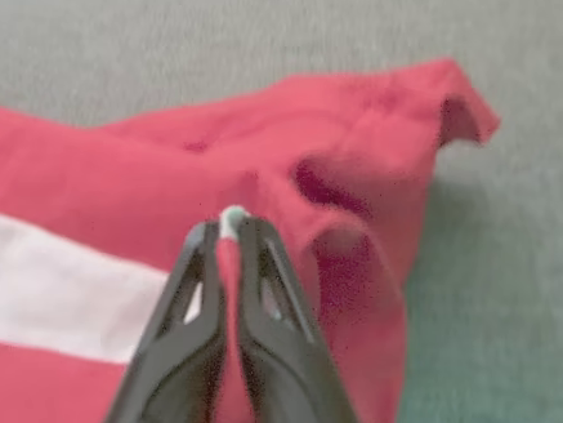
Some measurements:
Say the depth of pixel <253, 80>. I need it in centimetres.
22.6
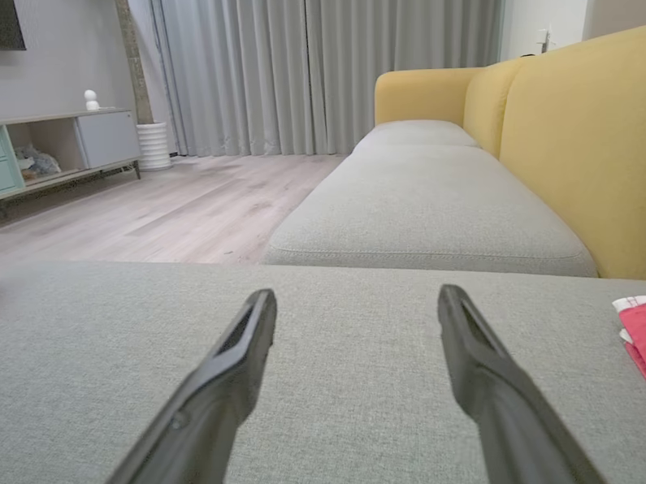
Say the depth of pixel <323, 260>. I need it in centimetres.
66.1
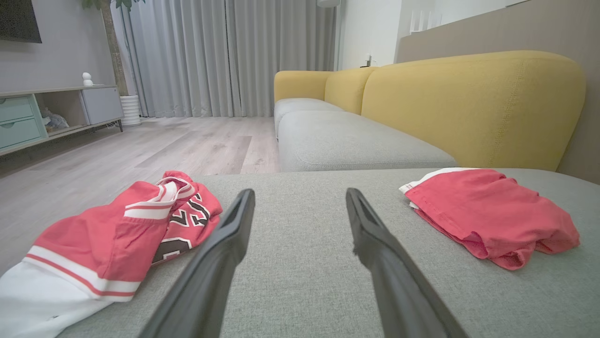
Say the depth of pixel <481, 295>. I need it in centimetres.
21.6
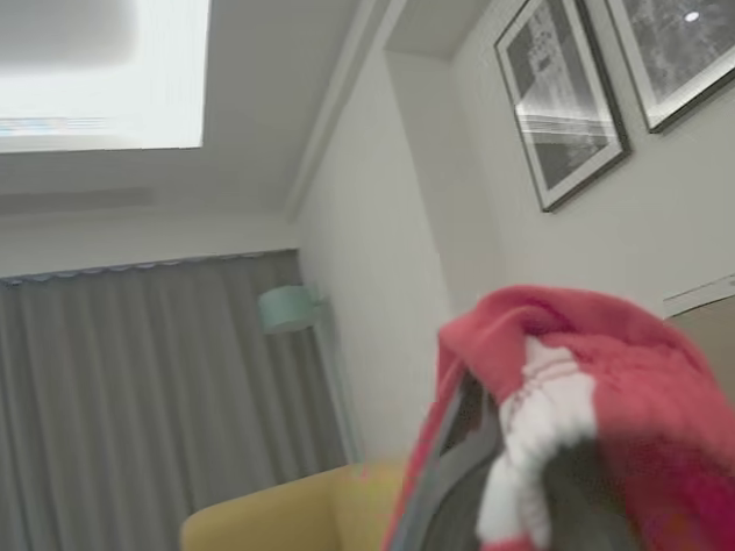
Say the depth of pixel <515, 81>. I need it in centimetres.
183.1
